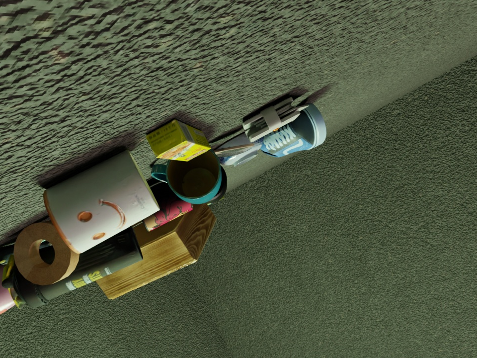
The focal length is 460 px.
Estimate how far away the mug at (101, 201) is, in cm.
52.2
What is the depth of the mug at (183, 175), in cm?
71.9
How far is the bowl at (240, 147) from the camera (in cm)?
90.0
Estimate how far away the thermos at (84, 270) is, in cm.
76.0
